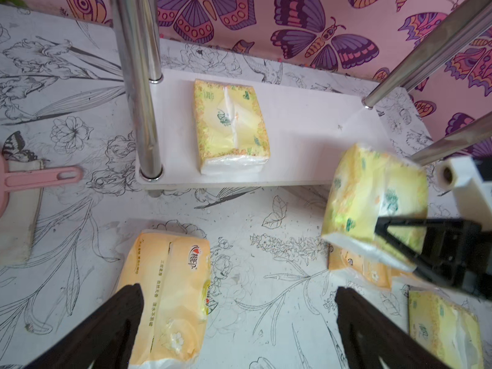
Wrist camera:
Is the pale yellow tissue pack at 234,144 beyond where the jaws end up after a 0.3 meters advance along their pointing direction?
Nope

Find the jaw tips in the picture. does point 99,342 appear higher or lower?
Lower

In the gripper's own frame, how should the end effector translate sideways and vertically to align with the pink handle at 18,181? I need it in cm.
29.1 to the left, 3.5 down

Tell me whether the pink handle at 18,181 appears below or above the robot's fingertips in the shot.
Above

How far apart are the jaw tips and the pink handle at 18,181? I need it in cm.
34.4

